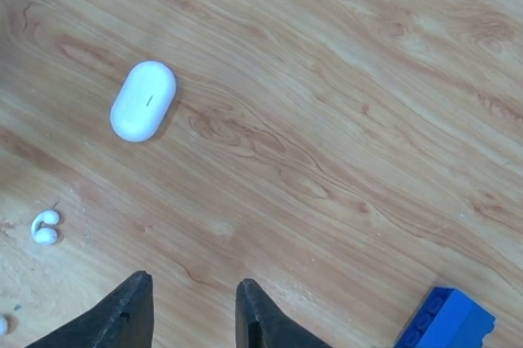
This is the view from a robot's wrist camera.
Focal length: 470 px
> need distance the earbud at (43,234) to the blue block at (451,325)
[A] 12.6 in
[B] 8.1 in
[A]
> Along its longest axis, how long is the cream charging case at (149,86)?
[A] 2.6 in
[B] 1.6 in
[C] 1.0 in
[A]
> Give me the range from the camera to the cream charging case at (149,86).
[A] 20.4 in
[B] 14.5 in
[B]
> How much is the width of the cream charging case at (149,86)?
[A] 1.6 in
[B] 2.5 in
[A]
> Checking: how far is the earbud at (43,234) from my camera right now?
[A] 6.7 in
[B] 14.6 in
[B]
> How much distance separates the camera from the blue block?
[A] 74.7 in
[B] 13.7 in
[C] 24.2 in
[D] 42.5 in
[B]
